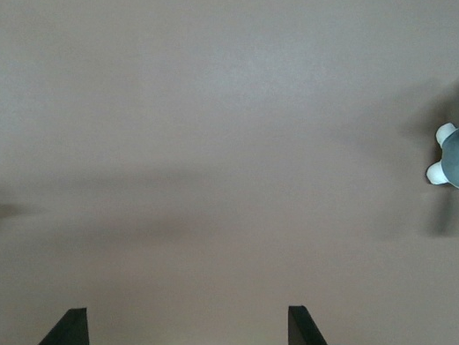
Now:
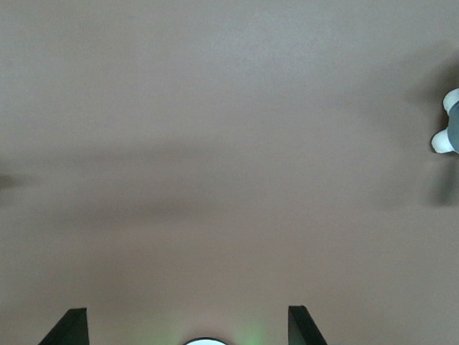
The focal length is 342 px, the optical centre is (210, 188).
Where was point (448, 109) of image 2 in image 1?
[441, 143]
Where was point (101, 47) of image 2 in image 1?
[108, 82]
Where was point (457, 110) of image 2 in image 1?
[450, 144]
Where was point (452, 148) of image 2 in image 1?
[447, 180]
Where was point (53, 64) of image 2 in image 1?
[61, 99]
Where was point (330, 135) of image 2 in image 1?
[328, 167]
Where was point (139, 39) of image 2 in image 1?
[144, 75]
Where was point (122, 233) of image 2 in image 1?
[123, 262]
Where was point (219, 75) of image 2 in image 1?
[220, 109]
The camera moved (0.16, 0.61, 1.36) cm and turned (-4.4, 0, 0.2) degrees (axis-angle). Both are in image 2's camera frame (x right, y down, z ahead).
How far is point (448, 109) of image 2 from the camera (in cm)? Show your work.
Match in image 1: (441, 143)
Lens distortion: small
With the camera's turn undone = (441, 143) rotated by (4.4, 0, -0.2) degrees = (444, 115)
Shift in y = 115 - 109 = 6 px, too small to triangulate
Estimated depth ~ 57.8 cm
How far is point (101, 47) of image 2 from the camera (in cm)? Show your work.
Match in image 1: (108, 82)
Lens distortion: small
With the camera's turn undone = (108, 82) rotated by (4.4, 0, -0.2) degrees = (105, 53)
Shift in y = 53 - 47 = 6 px, too small to triangulate
Estimated depth ~ 57.7 cm
